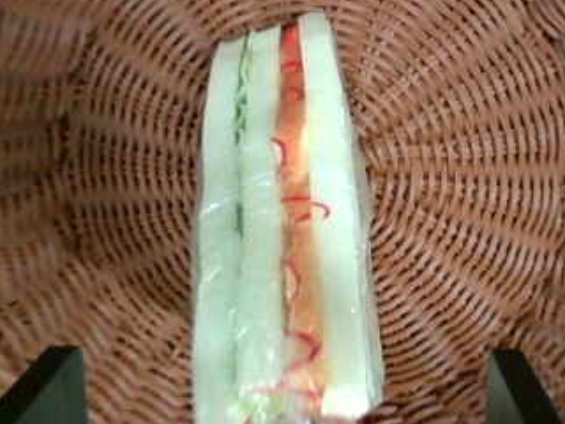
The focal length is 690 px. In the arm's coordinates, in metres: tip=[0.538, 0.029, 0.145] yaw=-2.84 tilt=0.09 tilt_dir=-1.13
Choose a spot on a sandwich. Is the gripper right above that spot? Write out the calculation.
Sandwich: pixel (279, 271)
Where the gripper would land: (299, 317)
Error right in the picture ~ -0.006 m
Error up in the picture ~ 0.010 m
Picture right, in the arm's axes = (cos(yaw), sin(yaw)) = (cos(-2.84), sin(-2.84)) = (-0.955, -0.297)
Picture up, in the arm's axes = (-sin(yaw), cos(yaw)) = (0.297, -0.955)
Move = error right * picture right + error up * picture up = -0.006 * (-0.955, -0.297) + 0.010 * (0.297, -0.955) = (0.009, -0.008) m
Target = tip + move = (0.538, 0.029) + (0.009, -0.008) = (0.547, 0.021) m
Length of the move = sqrt(0.009**2 + (-0.008)**2) = 0.012 m
Lined up (within 0.02 m)? 0.012 < 0.02, so yes
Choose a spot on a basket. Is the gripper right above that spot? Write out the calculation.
Basket: pixel (534, 57)
Where the gripper would land: (299, 317)
Error right in the picture ~ 0.091 m
Error up in the picture ~ 0.074 m
Picture right, in the arm's axes = (cos(yaw), sin(yaw)) = (cos(-2.84), sin(-2.84)) = (-0.955, -0.297)
Picture up, in the arm's axes = (-sin(yaw), cos(yaw)) = (0.297, -0.955)
Move = error right * picture right + error up * picture up = 0.091 * (-0.955, -0.297) + 0.074 * (0.297, -0.955) = (-0.065, -0.098) m
Target = tip + move = (0.538, 0.029) + (-0.065, -0.098) = (0.473, -0.069) m
Length of the move = sqrt((-0.065)**2 + (-0.098)**2) = 0.118 m
Lined up (within 0.02 m)? 0.118 >= 0.02, so no
